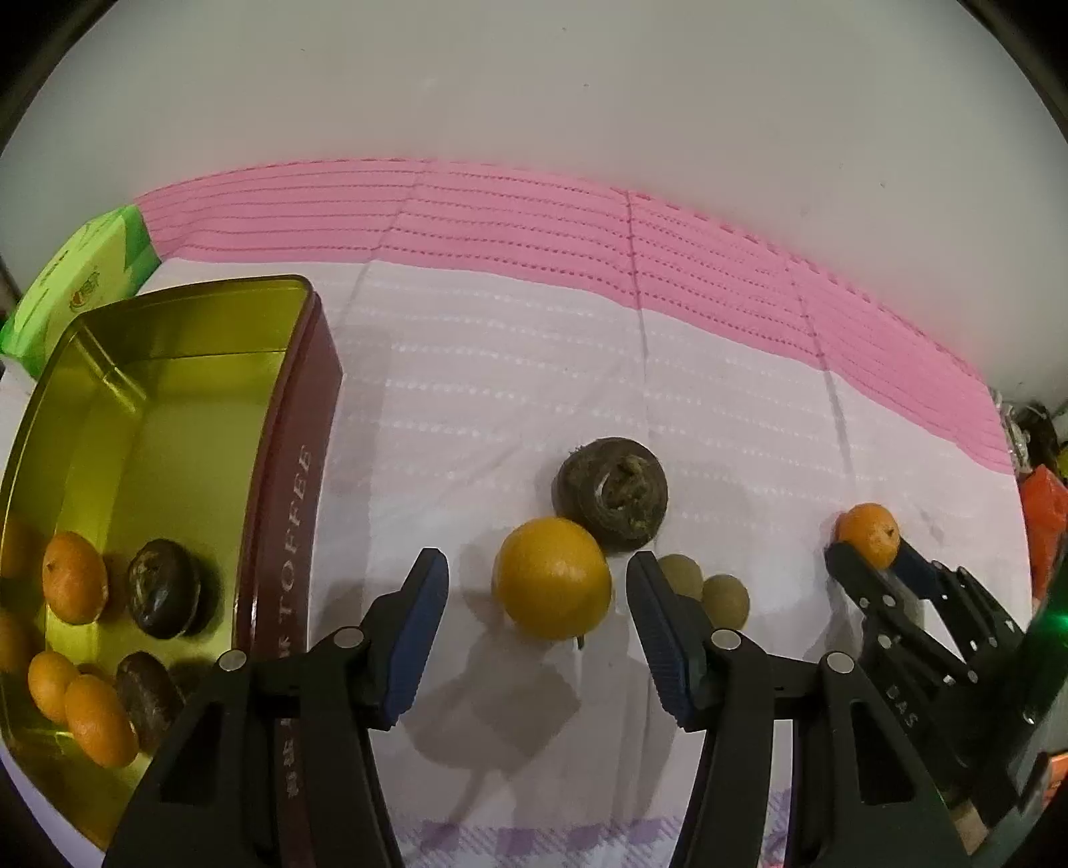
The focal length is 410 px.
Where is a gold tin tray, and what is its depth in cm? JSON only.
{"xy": [224, 405], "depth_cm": 14.9}
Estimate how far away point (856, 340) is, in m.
0.26
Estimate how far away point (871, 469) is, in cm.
20.0
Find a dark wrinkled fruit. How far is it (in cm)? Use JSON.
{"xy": [609, 486], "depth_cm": 14.2}
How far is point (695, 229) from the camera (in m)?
0.27
